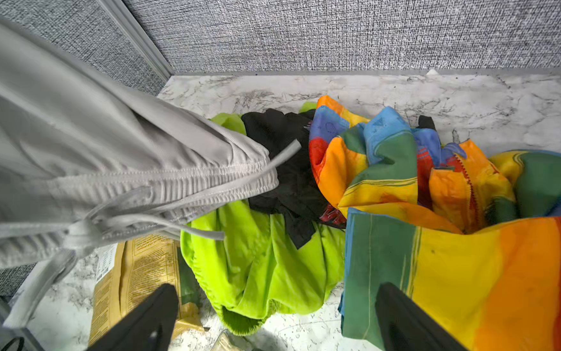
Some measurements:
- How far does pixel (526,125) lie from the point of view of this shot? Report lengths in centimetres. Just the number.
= 33.5
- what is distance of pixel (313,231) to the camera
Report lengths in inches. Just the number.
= 9.9
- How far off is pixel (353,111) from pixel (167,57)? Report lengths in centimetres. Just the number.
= 67.2
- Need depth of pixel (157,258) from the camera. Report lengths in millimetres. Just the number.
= 348
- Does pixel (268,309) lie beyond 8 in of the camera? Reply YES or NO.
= YES
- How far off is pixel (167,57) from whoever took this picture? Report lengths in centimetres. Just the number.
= 74.1
